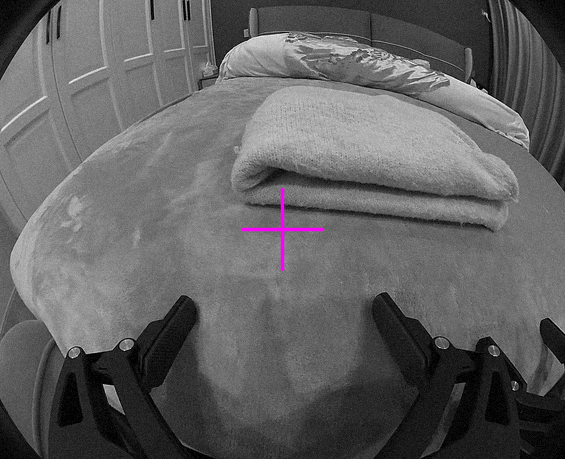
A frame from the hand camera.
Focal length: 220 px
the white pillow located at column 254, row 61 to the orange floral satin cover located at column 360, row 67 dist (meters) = 0.48
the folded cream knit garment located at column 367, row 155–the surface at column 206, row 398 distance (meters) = 0.16
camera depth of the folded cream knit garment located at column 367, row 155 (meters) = 0.12
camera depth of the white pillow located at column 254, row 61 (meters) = 0.76
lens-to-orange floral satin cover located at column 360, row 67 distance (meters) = 0.67
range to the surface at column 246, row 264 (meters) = 0.12
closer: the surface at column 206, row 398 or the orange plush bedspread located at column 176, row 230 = surface at column 206, row 398
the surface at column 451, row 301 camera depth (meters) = 0.10
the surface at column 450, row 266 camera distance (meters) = 0.12
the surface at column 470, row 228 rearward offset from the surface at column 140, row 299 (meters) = 0.04
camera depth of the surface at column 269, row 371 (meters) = 0.08
